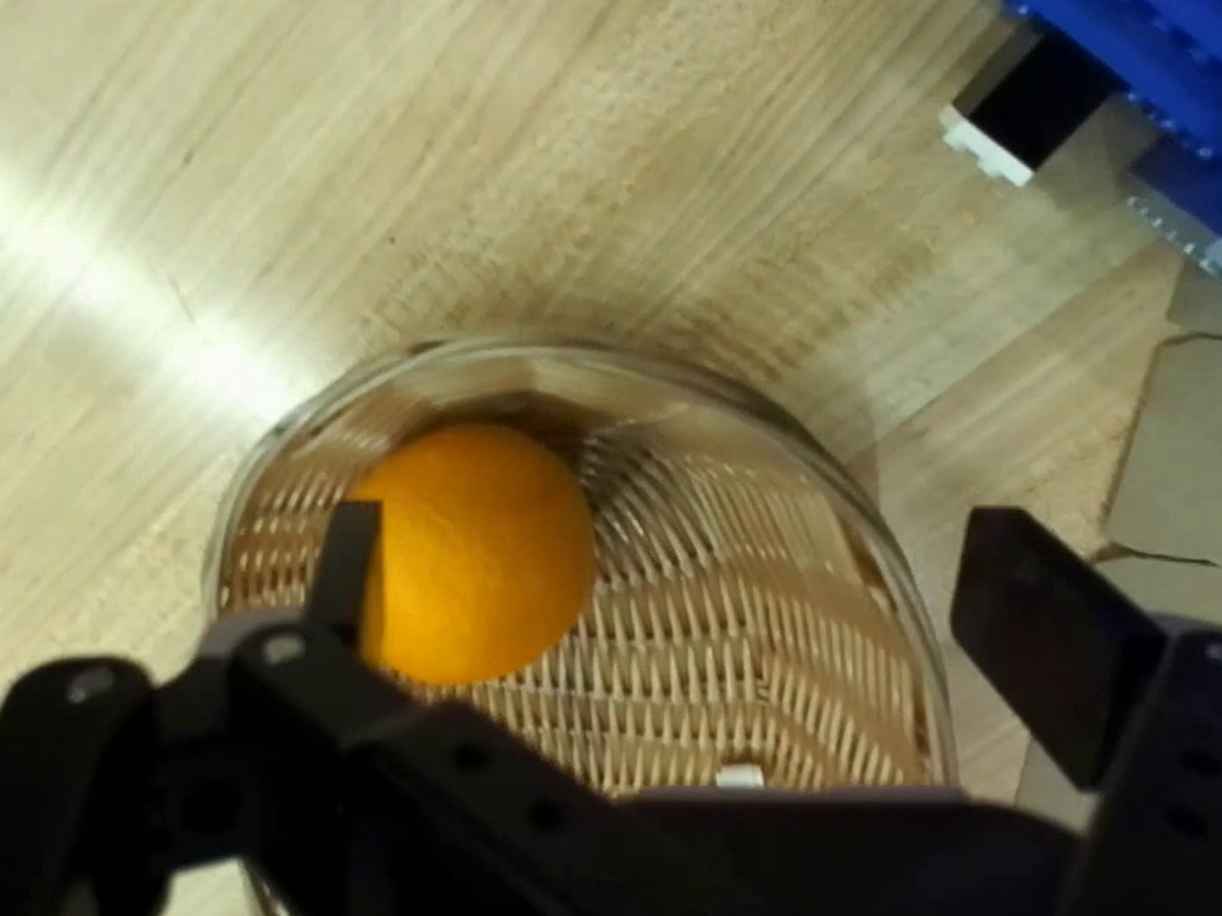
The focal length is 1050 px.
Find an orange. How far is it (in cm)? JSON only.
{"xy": [482, 581], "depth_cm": 21.0}
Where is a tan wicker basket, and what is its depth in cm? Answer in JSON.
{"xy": [749, 656], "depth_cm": 27.1}
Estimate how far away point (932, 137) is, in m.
0.219
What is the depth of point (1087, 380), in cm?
23.1
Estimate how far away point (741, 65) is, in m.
0.220
